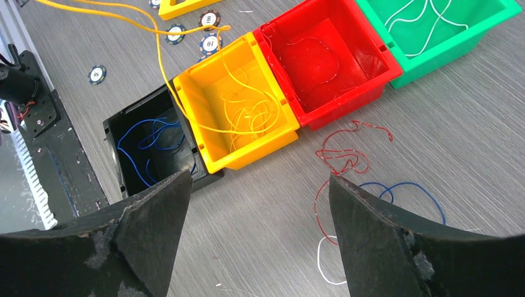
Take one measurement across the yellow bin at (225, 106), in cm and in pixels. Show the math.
Physical span ≈ 11.9 cm
Opposite edges: (191, 128), (277, 83)
Apparent span = sqrt((277 - 191)^2 + (128 - 83)^2) = 97 px
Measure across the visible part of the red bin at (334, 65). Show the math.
Physical span ≈ 12.0 cm
Opposite edges: (279, 82), (375, 31)
Apparent span = sqrt((375 - 279)^2 + (82 - 31)^2) = 109 px
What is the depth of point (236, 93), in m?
0.412
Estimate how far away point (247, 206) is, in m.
0.377
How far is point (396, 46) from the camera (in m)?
0.285
